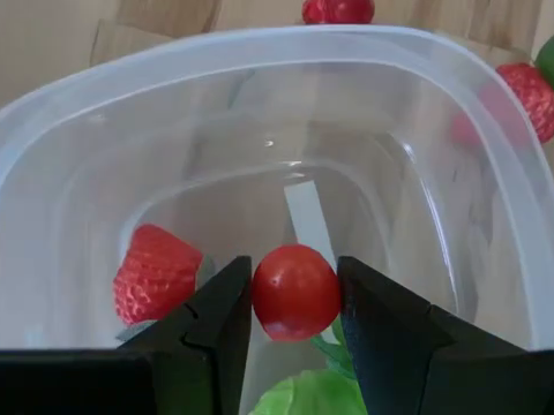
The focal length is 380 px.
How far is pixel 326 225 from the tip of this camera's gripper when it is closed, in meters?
0.04

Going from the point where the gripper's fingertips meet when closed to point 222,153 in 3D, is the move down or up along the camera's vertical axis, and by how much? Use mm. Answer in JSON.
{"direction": "up", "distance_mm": 41}

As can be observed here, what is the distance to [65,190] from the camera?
14.2 cm

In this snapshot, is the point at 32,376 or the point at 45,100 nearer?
the point at 32,376

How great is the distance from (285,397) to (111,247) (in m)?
0.09

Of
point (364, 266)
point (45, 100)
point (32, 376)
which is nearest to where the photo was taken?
point (32, 376)

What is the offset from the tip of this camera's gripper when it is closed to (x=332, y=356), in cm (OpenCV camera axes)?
(1.1, 2.8, 1.2)

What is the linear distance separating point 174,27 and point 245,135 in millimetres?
50

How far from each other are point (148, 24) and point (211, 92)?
0.118ft

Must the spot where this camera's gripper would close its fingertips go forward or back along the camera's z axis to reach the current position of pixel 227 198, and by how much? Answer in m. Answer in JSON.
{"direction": "forward", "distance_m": 0.035}

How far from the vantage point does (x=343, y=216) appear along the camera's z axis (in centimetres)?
15.0

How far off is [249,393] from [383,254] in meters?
0.07

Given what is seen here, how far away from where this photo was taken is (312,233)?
0.486ft

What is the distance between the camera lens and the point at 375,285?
0.282 feet

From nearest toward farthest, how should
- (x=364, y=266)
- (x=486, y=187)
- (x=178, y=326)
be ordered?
(x=178, y=326) → (x=364, y=266) → (x=486, y=187)

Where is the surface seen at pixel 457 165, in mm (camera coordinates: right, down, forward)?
(74, -17, 156)

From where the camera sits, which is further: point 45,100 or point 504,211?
point 504,211

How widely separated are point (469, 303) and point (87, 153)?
16.5 centimetres

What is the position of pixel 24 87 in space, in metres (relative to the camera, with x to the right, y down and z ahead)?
(-0.096, -0.046, 0.138)

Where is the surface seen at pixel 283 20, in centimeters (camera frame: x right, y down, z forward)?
(0.2, -7.4, 14.8)

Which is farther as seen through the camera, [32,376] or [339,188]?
[339,188]

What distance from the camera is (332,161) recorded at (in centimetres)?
15.0

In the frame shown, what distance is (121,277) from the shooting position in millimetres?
113

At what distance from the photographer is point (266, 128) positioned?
0.481 feet

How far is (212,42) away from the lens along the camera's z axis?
14.1cm

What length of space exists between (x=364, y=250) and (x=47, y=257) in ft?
0.41

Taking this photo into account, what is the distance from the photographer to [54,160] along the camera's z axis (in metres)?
0.14
